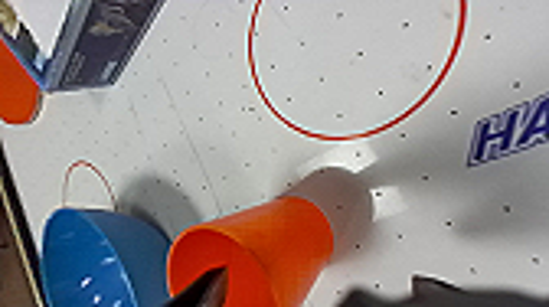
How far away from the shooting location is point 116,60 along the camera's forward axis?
267 mm

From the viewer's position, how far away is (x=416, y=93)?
15.3 centimetres

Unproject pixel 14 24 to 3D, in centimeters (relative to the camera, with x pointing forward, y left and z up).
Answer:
(23.8, 21.0, 10.5)

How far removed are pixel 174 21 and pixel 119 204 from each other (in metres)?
0.20

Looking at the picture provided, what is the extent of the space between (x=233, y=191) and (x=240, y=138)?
0.04 meters

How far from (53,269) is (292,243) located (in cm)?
27.2

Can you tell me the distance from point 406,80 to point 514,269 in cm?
10.5

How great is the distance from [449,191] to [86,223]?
1.005 feet

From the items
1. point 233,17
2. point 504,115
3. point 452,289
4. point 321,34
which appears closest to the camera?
point 452,289

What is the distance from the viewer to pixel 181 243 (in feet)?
0.50

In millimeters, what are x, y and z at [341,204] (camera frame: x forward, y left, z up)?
(184, -42, -32)

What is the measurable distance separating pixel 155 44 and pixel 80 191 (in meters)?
0.23

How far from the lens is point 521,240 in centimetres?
13.7

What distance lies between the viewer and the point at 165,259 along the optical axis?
0.824 feet

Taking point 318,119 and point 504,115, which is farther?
point 318,119

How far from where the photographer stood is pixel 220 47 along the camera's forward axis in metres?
0.22

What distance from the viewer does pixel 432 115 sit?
150 mm

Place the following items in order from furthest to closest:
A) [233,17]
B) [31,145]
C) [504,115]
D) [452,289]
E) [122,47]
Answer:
[31,145] > [122,47] > [233,17] > [504,115] > [452,289]

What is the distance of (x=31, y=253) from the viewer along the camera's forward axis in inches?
18.02

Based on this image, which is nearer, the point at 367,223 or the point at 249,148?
the point at 367,223

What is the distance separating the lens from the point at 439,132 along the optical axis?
0.15 metres

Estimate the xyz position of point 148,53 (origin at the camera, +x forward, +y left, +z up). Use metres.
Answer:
(0.262, 0.111, 0.089)
